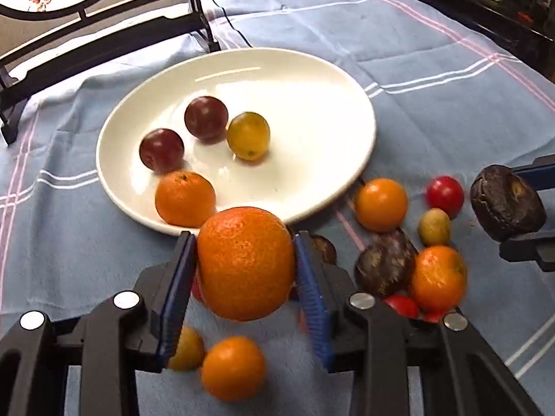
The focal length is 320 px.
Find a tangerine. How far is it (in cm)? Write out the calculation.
Position in the image: (185, 196)
Edge pixels: (155, 194), (215, 202)
Apparent span = √((215 - 155)² + (202 - 194)²) = 61 px
Physical span ≈ 4.2 cm
Depth = focal length × physical span / apparent span = 320 × 4.2 / 61 = 22.0 cm
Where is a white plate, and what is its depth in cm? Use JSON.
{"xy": [318, 112], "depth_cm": 31.0}
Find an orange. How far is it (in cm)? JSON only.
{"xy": [243, 245], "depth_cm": 10.5}
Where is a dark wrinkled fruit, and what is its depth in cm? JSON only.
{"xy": [384, 266], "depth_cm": 16.9}
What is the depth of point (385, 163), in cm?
25.6
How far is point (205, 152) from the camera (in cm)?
29.2
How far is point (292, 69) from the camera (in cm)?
34.9
